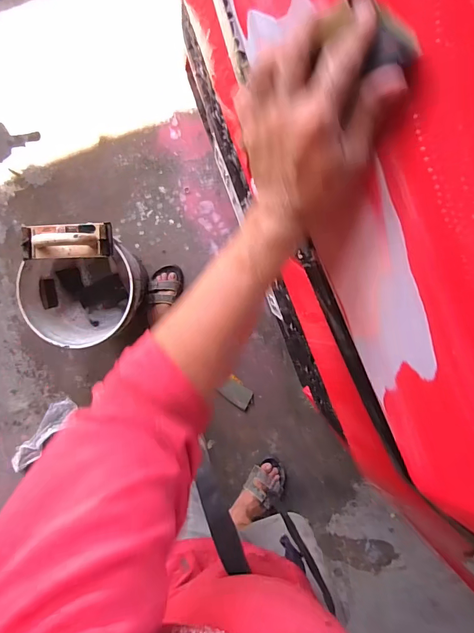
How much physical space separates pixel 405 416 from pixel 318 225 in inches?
7.95

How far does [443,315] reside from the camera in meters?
0.334

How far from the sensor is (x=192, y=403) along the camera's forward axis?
322 millimetres

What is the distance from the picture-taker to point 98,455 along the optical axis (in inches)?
10.69

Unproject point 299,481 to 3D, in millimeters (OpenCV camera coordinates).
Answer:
(197, 533, 1332)

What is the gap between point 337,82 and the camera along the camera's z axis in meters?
0.266

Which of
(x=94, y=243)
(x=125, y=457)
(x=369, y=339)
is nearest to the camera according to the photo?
(x=125, y=457)

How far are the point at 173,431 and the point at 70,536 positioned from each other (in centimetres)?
10.8

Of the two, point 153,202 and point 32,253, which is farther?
point 153,202

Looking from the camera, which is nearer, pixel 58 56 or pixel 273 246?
pixel 273 246

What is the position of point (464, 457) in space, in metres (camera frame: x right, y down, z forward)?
(0.201, 0.123, 0.375)

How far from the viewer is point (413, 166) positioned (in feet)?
0.999

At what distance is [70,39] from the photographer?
113.6 cm

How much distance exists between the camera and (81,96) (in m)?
1.186

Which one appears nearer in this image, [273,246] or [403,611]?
[273,246]

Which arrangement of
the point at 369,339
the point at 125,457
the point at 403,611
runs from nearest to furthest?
the point at 125,457, the point at 369,339, the point at 403,611

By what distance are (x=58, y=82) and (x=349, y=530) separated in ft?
5.925

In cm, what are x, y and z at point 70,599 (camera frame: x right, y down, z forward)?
(-8.0, 13.2, 18.5)

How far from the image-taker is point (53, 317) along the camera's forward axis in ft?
3.335

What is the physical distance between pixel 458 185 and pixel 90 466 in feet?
1.122

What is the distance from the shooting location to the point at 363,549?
137.3 centimetres

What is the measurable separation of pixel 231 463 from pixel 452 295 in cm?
114.1

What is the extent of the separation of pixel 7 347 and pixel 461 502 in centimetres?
132.2
